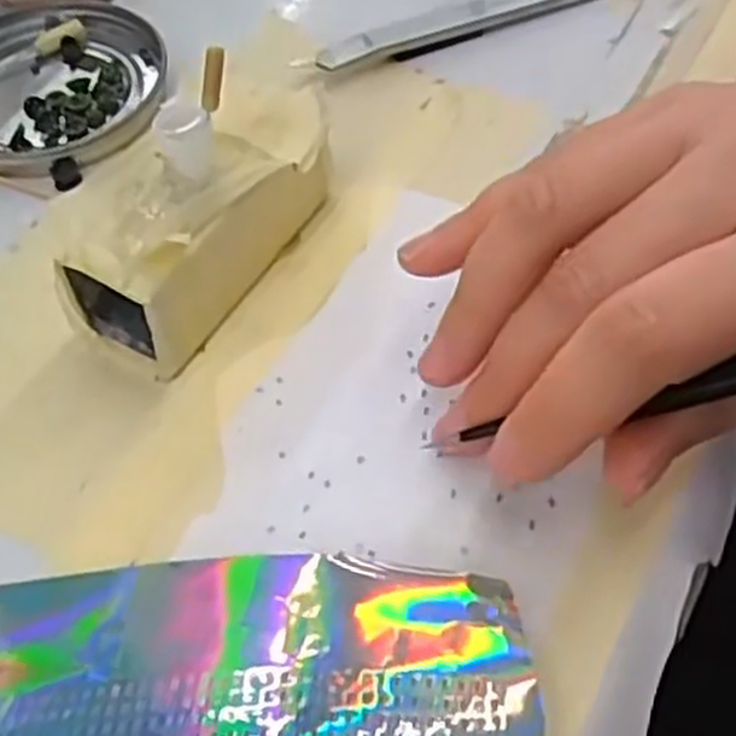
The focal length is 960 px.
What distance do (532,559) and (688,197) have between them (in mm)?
83

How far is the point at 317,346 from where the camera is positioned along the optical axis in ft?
0.814

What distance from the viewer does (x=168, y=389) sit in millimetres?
243

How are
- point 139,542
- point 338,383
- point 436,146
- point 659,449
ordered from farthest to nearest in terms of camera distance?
1. point 436,146
2. point 338,383
3. point 139,542
4. point 659,449

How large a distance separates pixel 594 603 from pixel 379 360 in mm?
80

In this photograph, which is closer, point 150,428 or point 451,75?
point 150,428

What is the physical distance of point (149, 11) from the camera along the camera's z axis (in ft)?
1.409

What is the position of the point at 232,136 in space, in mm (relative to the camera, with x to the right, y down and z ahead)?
(-35, -60, 249)

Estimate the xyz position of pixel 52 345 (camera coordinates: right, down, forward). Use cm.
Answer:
(-8.4, -0.6, 25.2)

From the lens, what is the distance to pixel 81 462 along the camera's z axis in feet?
0.756

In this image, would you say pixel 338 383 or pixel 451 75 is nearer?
pixel 338 383

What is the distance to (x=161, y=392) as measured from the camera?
24.3cm

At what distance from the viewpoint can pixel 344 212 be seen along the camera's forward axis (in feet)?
0.915

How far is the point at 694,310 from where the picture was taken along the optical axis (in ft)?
0.571

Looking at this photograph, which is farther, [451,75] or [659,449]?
[451,75]

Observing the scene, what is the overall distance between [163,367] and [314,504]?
56mm

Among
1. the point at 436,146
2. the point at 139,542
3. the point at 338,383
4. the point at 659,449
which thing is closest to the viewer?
the point at 659,449

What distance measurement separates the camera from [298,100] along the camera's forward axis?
10.11 inches

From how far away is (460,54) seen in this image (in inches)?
12.49

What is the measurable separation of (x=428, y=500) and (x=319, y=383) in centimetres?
4.3

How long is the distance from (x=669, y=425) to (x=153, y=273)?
0.119 m

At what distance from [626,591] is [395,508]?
5.3 centimetres

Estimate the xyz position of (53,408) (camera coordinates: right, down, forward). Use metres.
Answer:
(-0.080, 0.010, 0.241)
